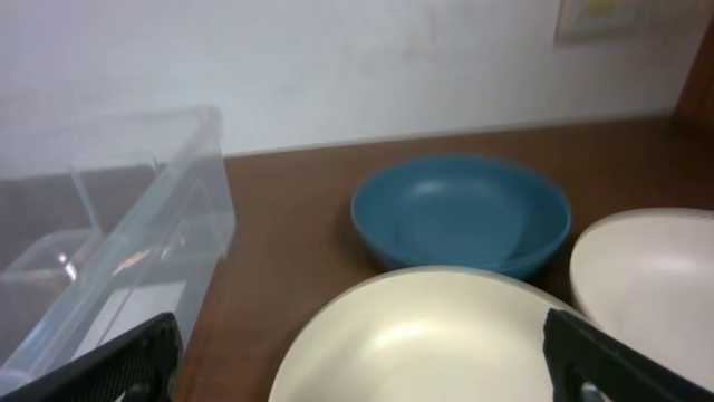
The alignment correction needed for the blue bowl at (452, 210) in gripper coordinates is 11 centimetres right and 11 centimetres down.
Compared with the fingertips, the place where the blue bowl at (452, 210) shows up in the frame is higher.
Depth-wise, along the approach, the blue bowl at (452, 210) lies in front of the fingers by 30 centimetres.
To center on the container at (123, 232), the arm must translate left.
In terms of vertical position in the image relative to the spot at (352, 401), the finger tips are further up.
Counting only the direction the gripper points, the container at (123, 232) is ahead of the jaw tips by 10 centimetres.
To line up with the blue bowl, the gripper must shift right.
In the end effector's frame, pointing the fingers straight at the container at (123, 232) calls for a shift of 13 centimetres left and 3 centimetres down.
